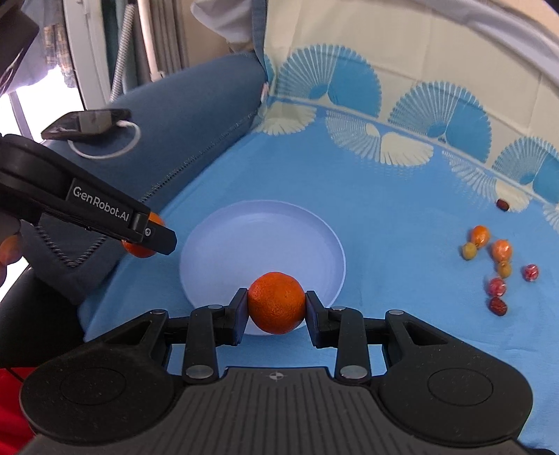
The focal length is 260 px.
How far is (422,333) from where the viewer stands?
0.075 metres

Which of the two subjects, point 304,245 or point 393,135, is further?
point 393,135

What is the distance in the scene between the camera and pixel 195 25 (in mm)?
739

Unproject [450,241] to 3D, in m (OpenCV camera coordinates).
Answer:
(0.278, 0.012, 0.356)

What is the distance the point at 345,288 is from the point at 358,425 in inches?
11.00

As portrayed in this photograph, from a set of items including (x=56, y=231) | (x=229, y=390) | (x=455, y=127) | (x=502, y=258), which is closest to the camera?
(x=229, y=390)

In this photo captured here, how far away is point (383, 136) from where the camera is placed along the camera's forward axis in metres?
0.558

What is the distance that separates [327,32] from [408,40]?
0.193 metres

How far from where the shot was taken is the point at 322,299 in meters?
0.280

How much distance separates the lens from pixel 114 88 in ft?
1.873

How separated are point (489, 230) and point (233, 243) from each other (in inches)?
17.76

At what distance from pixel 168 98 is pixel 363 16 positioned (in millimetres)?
469

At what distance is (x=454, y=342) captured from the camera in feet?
0.201

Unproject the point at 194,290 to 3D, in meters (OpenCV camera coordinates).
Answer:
(-0.097, 0.065, 0.288)

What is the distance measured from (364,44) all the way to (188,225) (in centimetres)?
54.7

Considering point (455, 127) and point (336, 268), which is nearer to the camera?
point (336, 268)

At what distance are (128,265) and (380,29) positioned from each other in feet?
2.225

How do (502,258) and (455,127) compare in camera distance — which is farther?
(455,127)

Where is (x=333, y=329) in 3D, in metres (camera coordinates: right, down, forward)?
(0.021, 0.036, 0.093)

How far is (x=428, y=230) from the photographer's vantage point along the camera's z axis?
374mm

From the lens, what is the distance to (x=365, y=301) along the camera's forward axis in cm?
29.6

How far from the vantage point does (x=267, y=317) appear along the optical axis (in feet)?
0.404

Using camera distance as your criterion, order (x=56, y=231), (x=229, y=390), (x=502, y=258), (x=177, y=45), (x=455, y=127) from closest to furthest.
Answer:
(x=229, y=390) < (x=56, y=231) < (x=502, y=258) < (x=455, y=127) < (x=177, y=45)
